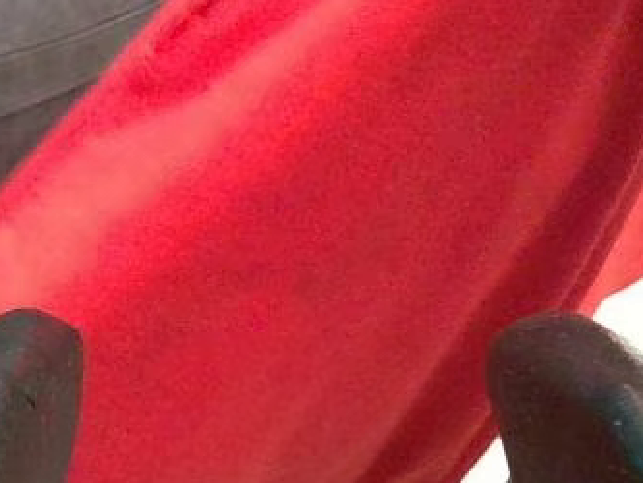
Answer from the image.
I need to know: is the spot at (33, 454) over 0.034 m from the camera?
yes

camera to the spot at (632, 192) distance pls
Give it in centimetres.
25.6 cm

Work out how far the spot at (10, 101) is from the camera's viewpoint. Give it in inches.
21.3 in

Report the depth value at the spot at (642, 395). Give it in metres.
0.075 m

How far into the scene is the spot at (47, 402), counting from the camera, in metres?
0.079 m

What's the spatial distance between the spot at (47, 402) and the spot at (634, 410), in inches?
2.3 in

